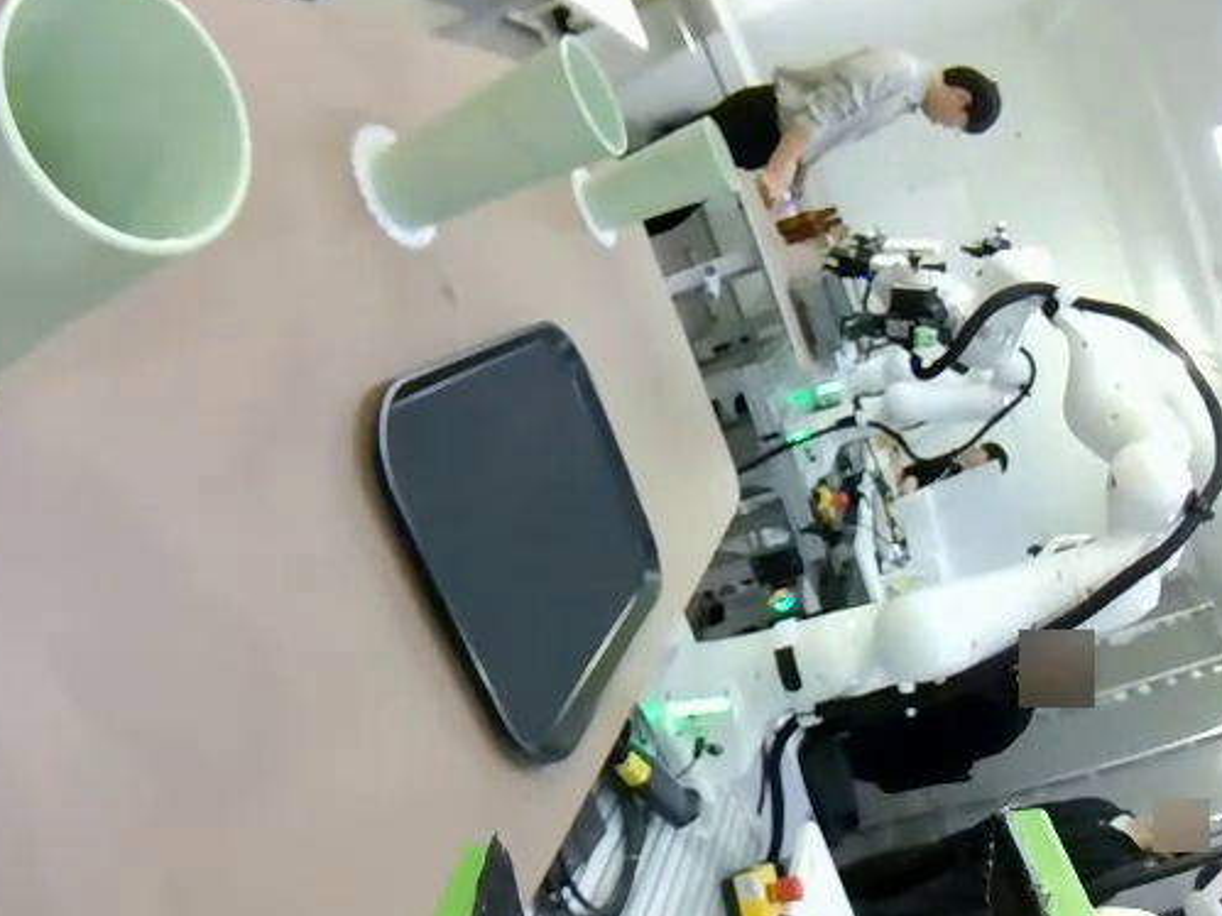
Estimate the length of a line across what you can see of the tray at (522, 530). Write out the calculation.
Actual size ~ 26.8 cm
Edges: (457, 357), (596, 713)
Apparent size = sqrt((596 - 457)**2 + (713 - 357)**2) = 382 px
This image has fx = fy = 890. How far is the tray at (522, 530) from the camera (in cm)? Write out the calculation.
Distance = focal length * actual size / apparent size = 890 * 26.8 / 382 = 62.4 cm
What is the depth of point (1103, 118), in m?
4.038
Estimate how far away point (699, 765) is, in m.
1.112
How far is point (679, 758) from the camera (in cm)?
108.1
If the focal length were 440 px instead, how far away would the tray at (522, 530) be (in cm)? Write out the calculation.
Distance = focal length * actual size / apparent size = 440 * 26.8 / 382 = 30.9 cm
